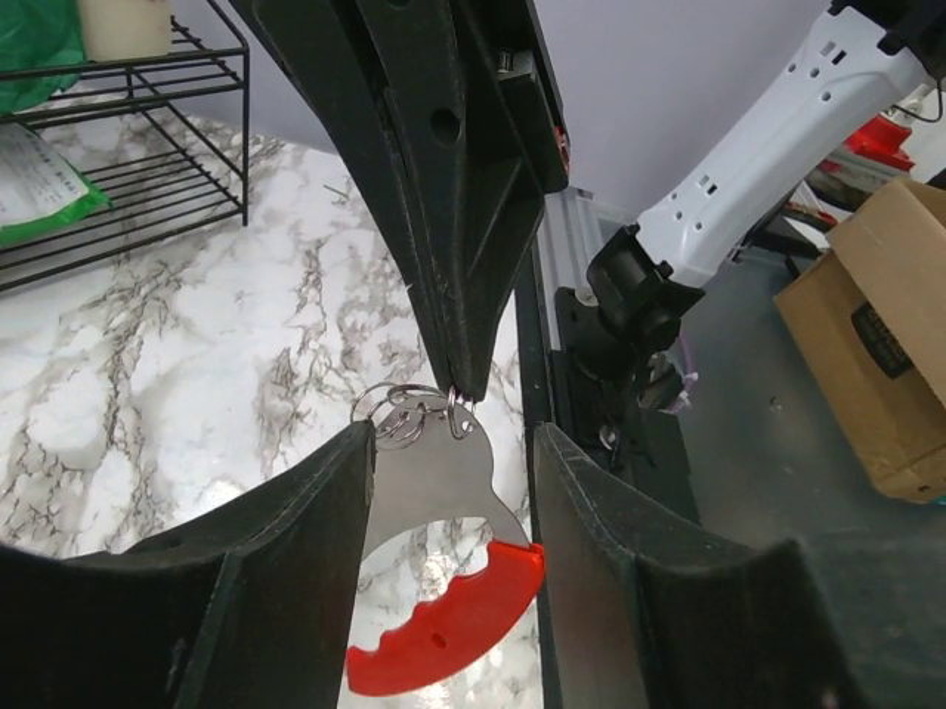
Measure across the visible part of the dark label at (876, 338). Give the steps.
Physical size: about 8.5 cm
Opposite edges: (855, 310), (902, 373)
Apparent size = sqrt((902 - 855)^2 + (373 - 310)^2) = 79 px
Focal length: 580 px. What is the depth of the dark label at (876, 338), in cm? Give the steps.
Depth = focal length * physical size / apparent size = 580 * 8.5 / 79 = 62.4 cm
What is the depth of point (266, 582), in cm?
7.4
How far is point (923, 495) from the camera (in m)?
0.561
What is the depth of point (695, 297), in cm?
46.6
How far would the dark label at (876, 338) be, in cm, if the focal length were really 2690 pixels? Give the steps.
Depth = focal length * physical size / apparent size = 2690 * 8.5 / 79 = 289.4 cm
